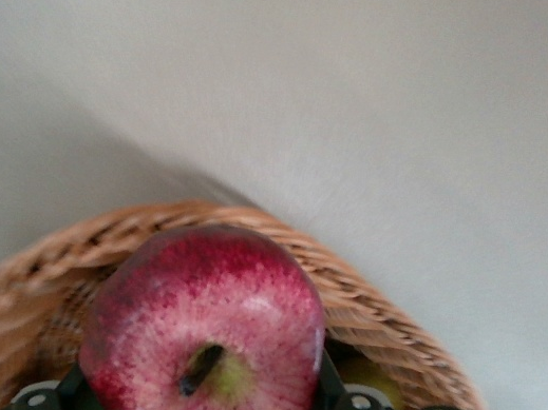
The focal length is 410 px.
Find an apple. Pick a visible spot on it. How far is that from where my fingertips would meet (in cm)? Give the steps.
Where the fingertips would meet: pixel (207, 370), depth ≈ 16.4 cm
Apple: pixel (201, 354), depth ≈ 11.1 cm
Ahead = object depth − fingertip depth = 11.1 − 16.4 = -5.3 cm
Right of the fingertips ≈ 0.2 cm
Down from the fingertips ≈ -2.5 cm
Straight-line distance = √(ahead² + right² + down²) = √((-5.3)² + 0.2² + (-2.5)²) = 5.9 cm
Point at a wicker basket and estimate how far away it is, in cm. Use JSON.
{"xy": [13, 335], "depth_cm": 20.4}
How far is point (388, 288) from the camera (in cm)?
28.7
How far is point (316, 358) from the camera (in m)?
0.120
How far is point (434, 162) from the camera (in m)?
0.270
